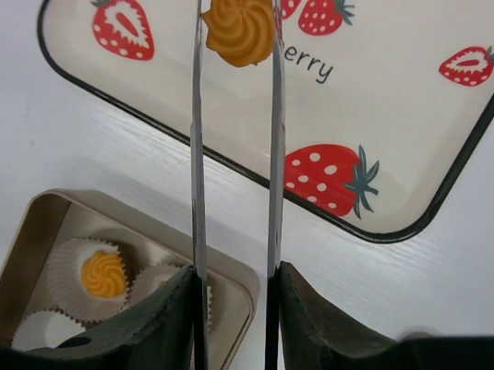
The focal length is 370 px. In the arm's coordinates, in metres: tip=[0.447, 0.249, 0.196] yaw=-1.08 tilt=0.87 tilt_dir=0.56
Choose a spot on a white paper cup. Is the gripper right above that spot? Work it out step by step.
White paper cup: pixel (67, 258)
Where the gripper would land: (260, 245)
Offset right in the picture ≈ -0.164 m
Offset up in the picture ≈ -0.011 m
Picture right, in the arm's axes = (cos(yaw), sin(yaw)) = (cos(-1.08), sin(-1.08)) = (0.471, -0.882)
Picture up, in the arm's axes = (-sin(yaw), cos(yaw)) = (0.882, 0.471)
Move = offset right × picture right + offset up × picture up = -0.164 × (0.471, -0.882) + (-0.011) × (0.882, 0.471) = (-0.087, 0.139) m
Goal = tip + move = (0.447, 0.249) + (-0.087, 0.139) = (0.360, 0.388) m
Distance to move = √((-0.087)² + 0.139²) = 0.164 m
Lined up (within 0.02 m)? 0.164 ≥ 0.02, so no
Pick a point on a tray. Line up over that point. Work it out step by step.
Tray: pixel (395, 91)
Where the gripper would land: (260, 245)
Offset right in the picture ≈ 0.108 m
Offset up in the picture ≈ 0.121 m
Picture right, in the arm's axes = (cos(yaw), sin(yaw)) = (cos(-1.08), sin(-1.08)) = (0.471, -0.882)
Picture up, in the arm's axes = (-sin(yaw), cos(yaw)) = (0.882, 0.471)
Move = offset right × picture right + offset up × picture up = 0.108 × (0.471, -0.882) + 0.121 × (0.882, 0.471) = (0.158, -0.038) m
Goal = tip + move = (0.447, 0.249) + (0.158, -0.038) = (0.605, 0.211) m
Distance to move = √(0.158² + (-0.038)²) = 0.163 m
Lined up before moving (within 0.02 m)? 0.163 ≥ 0.02, so no
